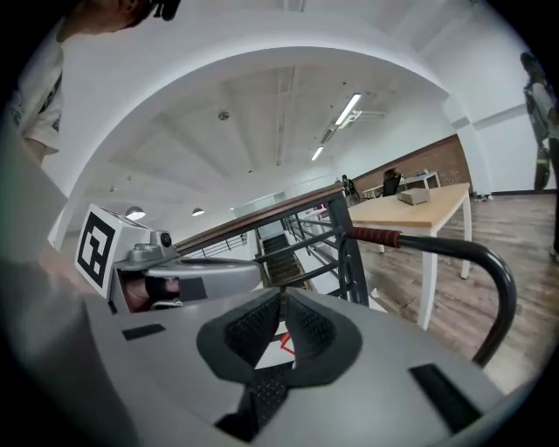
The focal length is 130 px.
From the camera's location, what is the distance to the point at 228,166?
4859 millimetres

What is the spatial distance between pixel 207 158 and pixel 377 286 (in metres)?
5.22

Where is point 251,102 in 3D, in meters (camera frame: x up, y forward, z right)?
(2.784, 2.348, -0.719)

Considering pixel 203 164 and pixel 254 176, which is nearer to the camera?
pixel 203 164

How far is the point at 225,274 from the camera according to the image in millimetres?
115

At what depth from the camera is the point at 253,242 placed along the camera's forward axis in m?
5.10

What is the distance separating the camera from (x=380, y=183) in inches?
162.59

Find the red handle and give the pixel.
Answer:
(284,343)

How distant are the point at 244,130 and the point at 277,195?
137.78 inches

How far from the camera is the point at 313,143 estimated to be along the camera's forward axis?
4972 millimetres

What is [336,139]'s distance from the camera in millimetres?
4773

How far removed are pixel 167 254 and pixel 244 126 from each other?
13.424ft

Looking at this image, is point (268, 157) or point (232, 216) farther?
point (232, 216)

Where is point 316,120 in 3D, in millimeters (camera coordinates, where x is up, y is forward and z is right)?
(3297, 3522, 1098)

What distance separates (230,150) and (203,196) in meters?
3.36

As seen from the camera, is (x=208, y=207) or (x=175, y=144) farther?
(x=208, y=207)

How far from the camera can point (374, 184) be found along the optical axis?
444.9 cm

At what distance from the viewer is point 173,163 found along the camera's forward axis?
316.4cm
